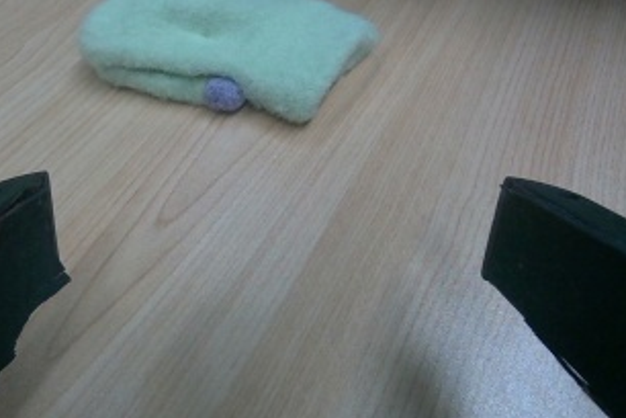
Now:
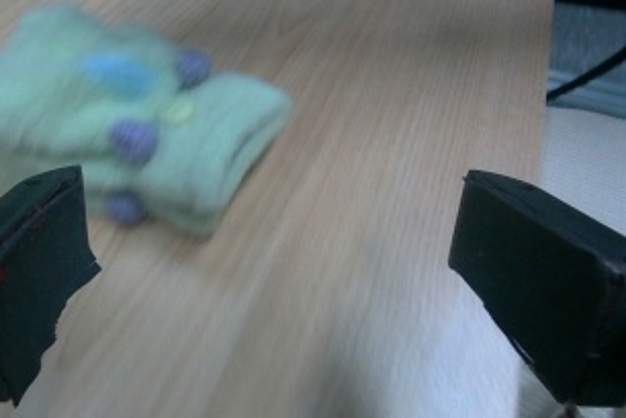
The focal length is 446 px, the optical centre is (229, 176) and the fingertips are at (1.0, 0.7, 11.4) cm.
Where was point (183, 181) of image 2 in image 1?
[278, 81]
